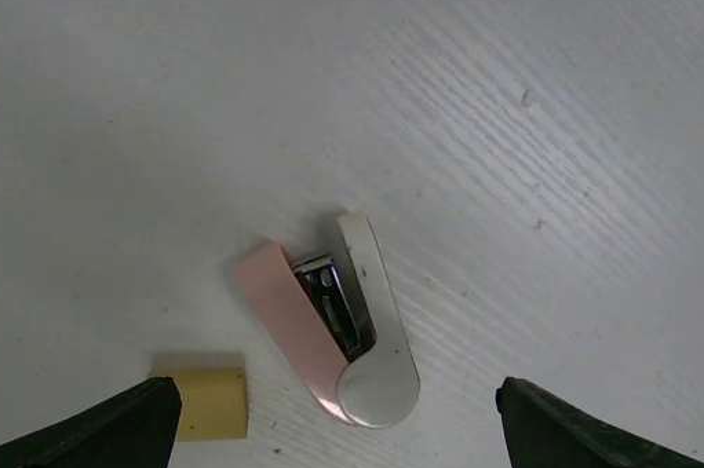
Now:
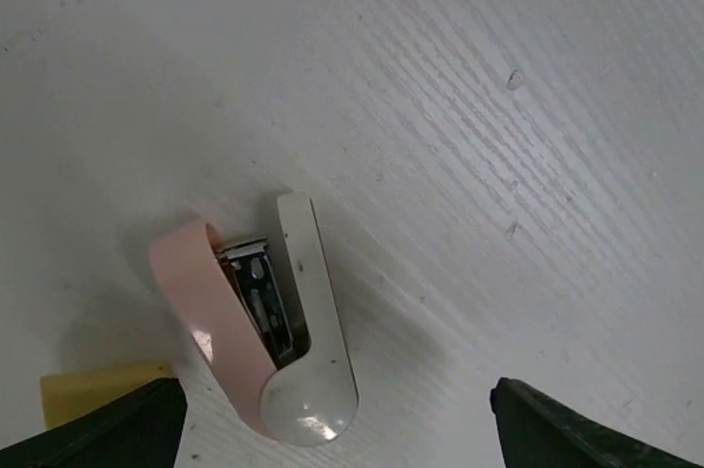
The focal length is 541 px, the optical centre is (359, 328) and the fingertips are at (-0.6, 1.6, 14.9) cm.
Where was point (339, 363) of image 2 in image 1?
[401, 352]
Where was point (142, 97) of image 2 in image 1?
[220, 147]
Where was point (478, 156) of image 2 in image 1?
[502, 165]
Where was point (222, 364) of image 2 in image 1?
[300, 362]
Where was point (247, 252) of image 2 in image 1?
[316, 266]
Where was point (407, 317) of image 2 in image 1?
[453, 311]
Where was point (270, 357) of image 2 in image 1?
[342, 352]
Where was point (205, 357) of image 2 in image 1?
[285, 358]
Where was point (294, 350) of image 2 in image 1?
[361, 346]
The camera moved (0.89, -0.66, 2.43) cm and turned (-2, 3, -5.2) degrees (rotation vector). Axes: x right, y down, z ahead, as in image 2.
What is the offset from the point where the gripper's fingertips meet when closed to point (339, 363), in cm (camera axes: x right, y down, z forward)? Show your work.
In image 1: (401, 352)
Lens distortion: small
With the camera's turn undone = (401, 352) rotated by (2, -3, 5.2) degrees = (371, 335)
Disparity in x = 371 - 339 = 32 px
Pixels from centre = 371 - 359 = 12 px
Depth = (focal length * move right - pixels from centre * move ahead) / disparity = (541 * 0.89 - 12 * 2.43) / 32 = (481.49 - 29.16) / 32 = 452.33 / 32 = 14.1 cm
Right of the camera = (x - centre x) * depth / focal length = (339 - 359) * 14.1 / 541 = -0.5 cm
Down from the camera = (y - centre y) * depth / focal length = (363 - 328) * 14.1 / 541 = 0.9 cm
Offset = (right, down, depth) - fingertips = (-0.5, 0.9, 14.1) - (-0.6, 1.6, 14.9) = (0.1, -0.7, -0.8) cm
If I closed now, would that point be between the fingertips? maybe
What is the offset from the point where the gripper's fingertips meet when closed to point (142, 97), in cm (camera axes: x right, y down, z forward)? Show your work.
In image 1: (220, 147)
Lens distortion: small
With the camera's turn undone = (220, 147) rotated by (2, -3, 5.2) degrees = (206, 109)
Disparity in x = 206 - 142 = 64 px
Pixels from centre = 206 - 359 = -153 px
Depth = (focal length * move right - pixels from centre * move ahead) / disparity = (541 * 0.89 - (-153) * 2.43) / 64 = (481.49 - (-371.79)) / 64 = 853.28 / 64 = 13.3 cm
Right of the camera = (x - centre x) * depth / focal length = (142 - 359) * 13.3 / 541 = -5.3 cm
Down from the camera = (y - centre y) * depth / focal length = (97 - 328) * 13.3 / 541 = -5.7 cm
Offset = (right, down, depth) - fingertips = (-5.3, -5.7, 13.3) - (-0.6, 1.6, 14.9) = (-4.7, -7.3, -1.6) cm
If I closed now, would that point be between the fingertips? no
